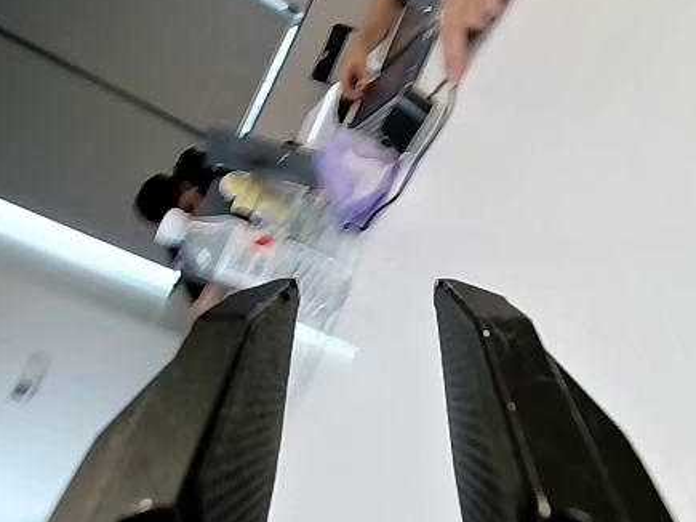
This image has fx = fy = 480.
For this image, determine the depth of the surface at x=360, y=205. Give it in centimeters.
Maybe 57.8 cm.
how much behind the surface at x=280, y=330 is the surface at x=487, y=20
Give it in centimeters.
Roughly 43.9 cm farther from the camera.
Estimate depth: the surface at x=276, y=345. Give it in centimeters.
The surface at x=276, y=345 sits about 8.4 cm away.
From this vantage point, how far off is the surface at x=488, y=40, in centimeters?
Looks like 52.0 cm.
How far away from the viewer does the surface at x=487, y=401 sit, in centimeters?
Its depth is about 6.4 cm.
